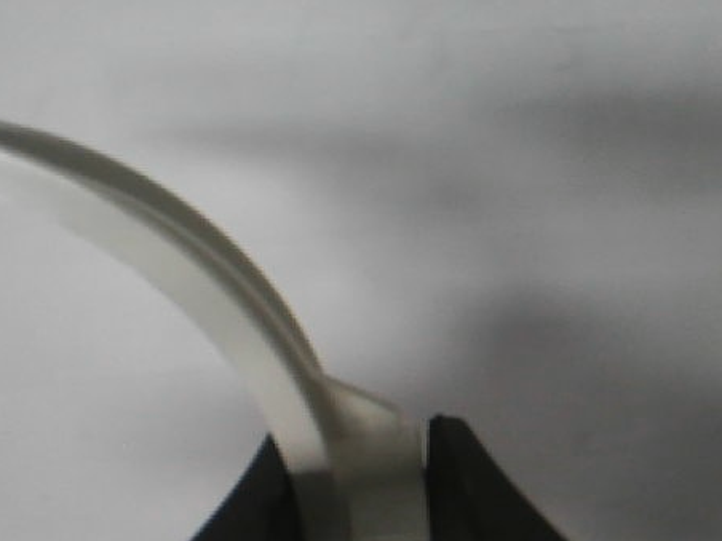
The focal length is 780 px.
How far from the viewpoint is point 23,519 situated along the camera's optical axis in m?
0.203

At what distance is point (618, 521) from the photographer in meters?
0.195

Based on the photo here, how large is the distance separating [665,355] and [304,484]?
12.4cm

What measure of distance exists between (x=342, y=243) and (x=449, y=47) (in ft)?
0.172

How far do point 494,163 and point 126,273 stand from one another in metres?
0.093

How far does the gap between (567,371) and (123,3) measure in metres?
0.137

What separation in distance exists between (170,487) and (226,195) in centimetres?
7.5

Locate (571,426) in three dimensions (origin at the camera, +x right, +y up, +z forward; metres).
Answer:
(0.051, -0.038, 0.193)

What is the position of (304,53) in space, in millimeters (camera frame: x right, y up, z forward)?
(-13, 51, 185)

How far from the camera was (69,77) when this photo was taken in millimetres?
189

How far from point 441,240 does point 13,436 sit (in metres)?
0.118

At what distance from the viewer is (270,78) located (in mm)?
187

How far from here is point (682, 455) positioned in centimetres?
19.2

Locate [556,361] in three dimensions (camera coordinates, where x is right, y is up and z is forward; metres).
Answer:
(0.048, -0.022, 0.191)

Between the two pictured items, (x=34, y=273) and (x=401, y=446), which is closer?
(x=401, y=446)

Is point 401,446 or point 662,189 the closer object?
point 401,446

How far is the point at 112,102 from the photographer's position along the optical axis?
189 mm

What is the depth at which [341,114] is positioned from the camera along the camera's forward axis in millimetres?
187

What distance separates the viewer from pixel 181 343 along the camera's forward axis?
0.195m

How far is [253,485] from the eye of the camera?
9.4 centimetres

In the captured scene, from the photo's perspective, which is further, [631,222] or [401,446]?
[631,222]
